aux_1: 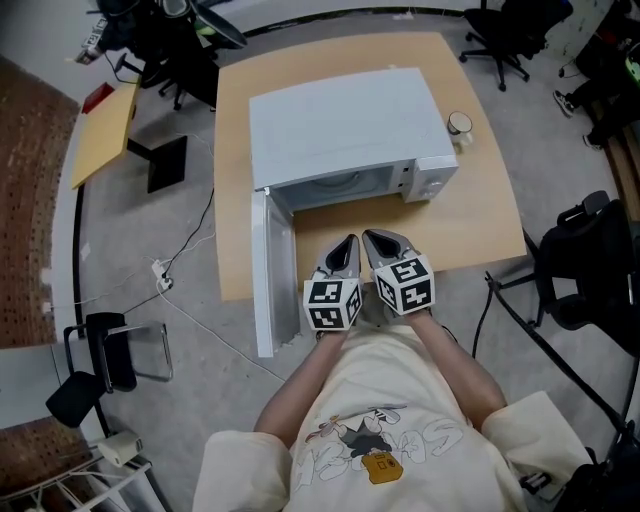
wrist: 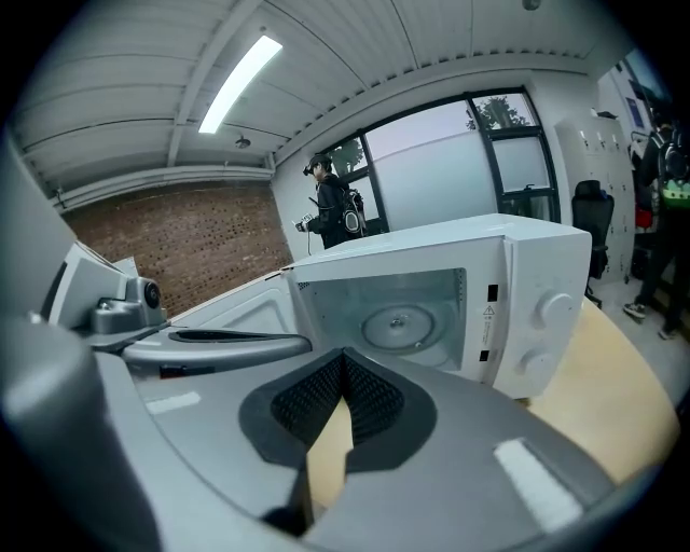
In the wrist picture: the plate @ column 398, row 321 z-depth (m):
0.38
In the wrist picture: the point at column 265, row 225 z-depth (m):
2.83
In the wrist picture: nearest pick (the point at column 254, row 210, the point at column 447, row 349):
point at column 447, row 349
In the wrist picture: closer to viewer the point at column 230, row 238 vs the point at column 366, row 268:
point at column 366, row 268
